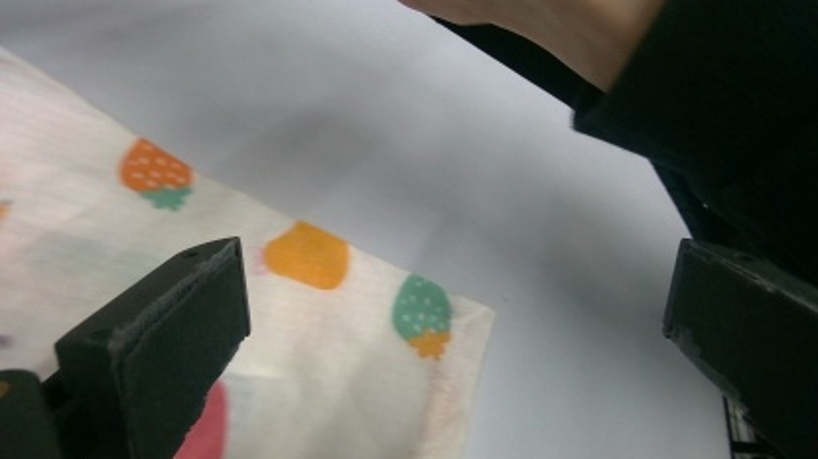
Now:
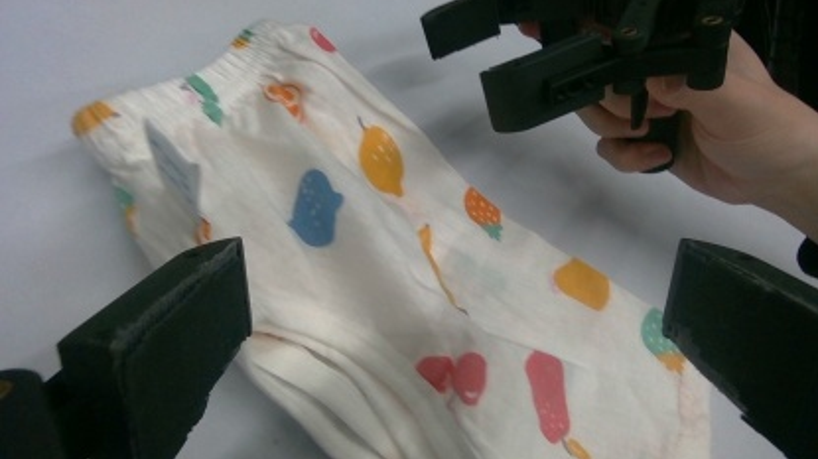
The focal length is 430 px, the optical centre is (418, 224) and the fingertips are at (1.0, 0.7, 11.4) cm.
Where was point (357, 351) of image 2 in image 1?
out of view
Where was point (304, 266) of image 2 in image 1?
out of view
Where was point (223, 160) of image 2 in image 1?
out of view
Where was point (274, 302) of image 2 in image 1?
out of view
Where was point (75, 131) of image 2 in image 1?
out of view
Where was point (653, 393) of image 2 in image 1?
[387, 396]
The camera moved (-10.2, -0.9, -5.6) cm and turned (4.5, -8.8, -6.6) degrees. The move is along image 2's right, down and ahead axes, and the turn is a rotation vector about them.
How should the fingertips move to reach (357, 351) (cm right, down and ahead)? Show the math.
Same point in image 1: out of view, so can't triangulate
Depth ≈ 14.4 cm
Right of the camera = (x − centre x) × depth / focal length = (357 − 418) × 14.4 / 430 = -2.0 cm
Down from the camera = (y − centre y) × depth / focal length = (351 − 224) × 14.4 / 430 = 4.3 cm
Offset = (right, down, depth) − fingertips = (-2.0, 4.3, 14.4) − (1.0, 0.7, 11.4) = (-3.0, 3.6, 3.0) cm
Between the fingers? no
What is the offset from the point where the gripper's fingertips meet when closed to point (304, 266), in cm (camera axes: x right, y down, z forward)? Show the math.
Same point in image 1: out of view, so can't triangulate
Depth ≈ 15.1 cm
Right of the camera = (x − centre x) × depth / focal length = (304 − 418) × 15.1 / 430 = -4.0 cm
Down from the camera = (y − centre y) × depth / focal length = (266 − 224) × 15.1 / 430 = 1.5 cm
Offset = (right, down, depth) − fingertips = (-4.0, 1.5, 15.1) − (1.0, 0.7, 11.4) = (-5.0, 0.8, 3.7) cm
Between the fingers? no
